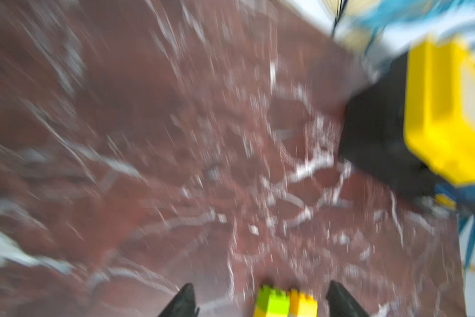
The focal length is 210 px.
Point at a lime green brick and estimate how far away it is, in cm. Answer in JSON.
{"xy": [273, 302], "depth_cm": 26.1}
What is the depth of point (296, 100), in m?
0.371
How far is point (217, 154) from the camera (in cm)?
28.6
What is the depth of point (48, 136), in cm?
20.5
